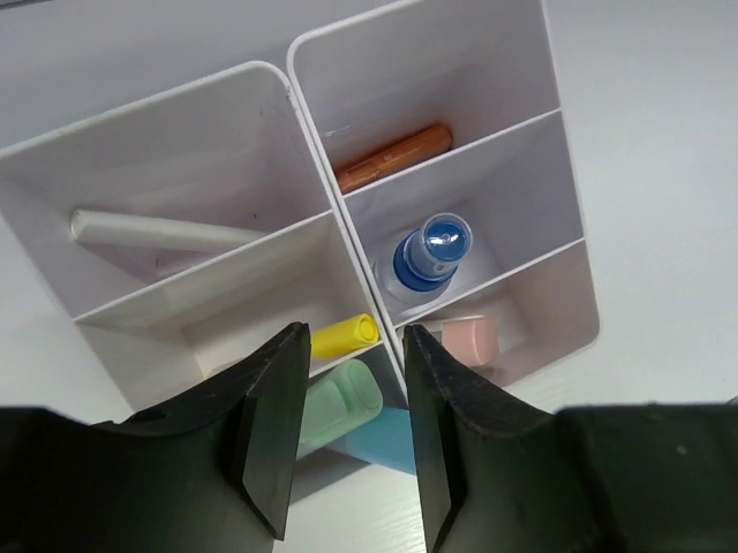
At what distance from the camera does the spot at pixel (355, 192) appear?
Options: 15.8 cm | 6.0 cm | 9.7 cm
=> 15.8 cm
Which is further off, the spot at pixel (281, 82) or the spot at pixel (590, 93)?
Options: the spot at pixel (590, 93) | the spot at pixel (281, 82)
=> the spot at pixel (590, 93)
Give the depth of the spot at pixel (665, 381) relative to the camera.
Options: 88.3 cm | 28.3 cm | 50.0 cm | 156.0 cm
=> 28.3 cm
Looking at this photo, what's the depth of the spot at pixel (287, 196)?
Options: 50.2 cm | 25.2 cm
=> 25.2 cm
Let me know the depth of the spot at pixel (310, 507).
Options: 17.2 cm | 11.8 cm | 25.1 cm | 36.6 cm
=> 25.1 cm
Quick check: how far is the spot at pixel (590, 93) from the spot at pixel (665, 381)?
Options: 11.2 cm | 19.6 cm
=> 19.6 cm
